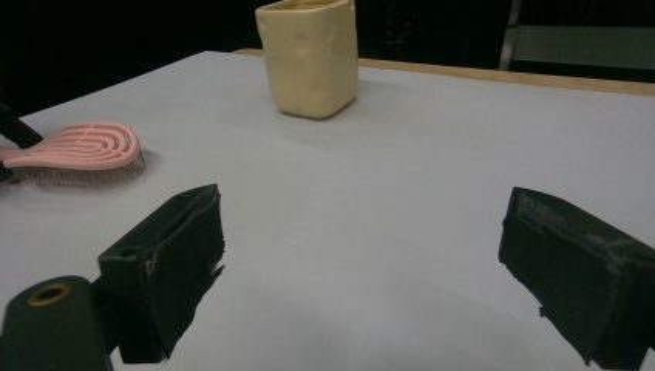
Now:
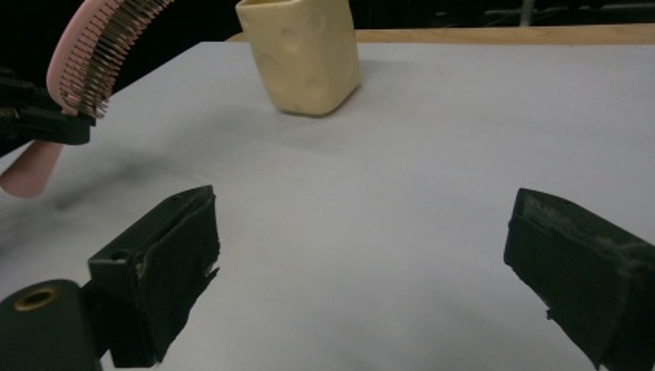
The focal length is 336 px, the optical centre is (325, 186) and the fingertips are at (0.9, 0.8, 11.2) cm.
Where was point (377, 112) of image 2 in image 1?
[371, 120]
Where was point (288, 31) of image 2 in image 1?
[301, 36]
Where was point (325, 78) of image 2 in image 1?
[328, 83]
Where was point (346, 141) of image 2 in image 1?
[343, 141]
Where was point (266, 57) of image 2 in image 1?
[276, 59]
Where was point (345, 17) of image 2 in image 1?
[351, 34]
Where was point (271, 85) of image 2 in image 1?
[276, 86]
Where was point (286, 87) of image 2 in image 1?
[291, 88]
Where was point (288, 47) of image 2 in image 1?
[299, 50]
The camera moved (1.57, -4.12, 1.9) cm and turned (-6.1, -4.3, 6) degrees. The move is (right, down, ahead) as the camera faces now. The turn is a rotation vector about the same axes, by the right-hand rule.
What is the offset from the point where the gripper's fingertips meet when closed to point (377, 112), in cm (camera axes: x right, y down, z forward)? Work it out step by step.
In image 1: (371, 120)
Lens distortion: small
Corrected for the turn = (371, 120) rotated by (6.1, 4.3, -6) degrees = (389, 75)
Shift in y = 75 - 112 = -37 px
Pixels from centre = 75 - 186 = -111 px
Depth = (focal length * move down - pixels from centre * move ahead) / shift = (336 * (-4.12) - (-111) * 1.9) / (-37) = (-1384.32 - (-210.9)) / (-37) = -1173.42 / (-37) = 31.7 cm
Right of the camera = (x - centre x) * depth / focal length = (377 - 325) * 31.7 / 336 = 4.9 cm
Down from the camera = (y - centre y) * depth / focal length = (112 - 186) * 31.7 / 336 = -7.0 cm
From the fingertips = (right, down, depth) - fingertips = (4.9, -7.0, 31.7) - (0.9, 0.8, 11.2) = (4.0, -7.8, 20.5) cm
Is that point where the fingertips would close? no
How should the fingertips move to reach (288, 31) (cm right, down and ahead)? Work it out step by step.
In image 1: (301, 36)
Lens distortion: small
Corrected for the turn = (301, 36) rotated by (6.1, 4.3, -6) degrees = (307, -6)
Shift in y = -6 - 31 = -37 px
Pixels from centre = -6 - 186 = -192 px
Depth = (focal length * move down - pixels from centre * move ahead) / shift = (336 * (-4.12) - (-192) * 1.9) / (-37) = (-1384.32 - (-364.8)) / (-37) = -1019.52 / (-37) = 27.6 cm
Right of the camera = (x - centre x) * depth / focal length = (288 - 325) * 27.6 / 336 = -3.0 cm
Down from the camera = (y - centre y) * depth / focal length = (31 - 186) * 27.6 / 336 = -12.7 cm
From the fingertips = (right, down, depth) - fingertips = (-3.0, -12.7, 27.6) - (0.9, 0.8, 11.2) = (-3.9, -13.5, 16.4) cm
Is that point where the fingertips would close? no
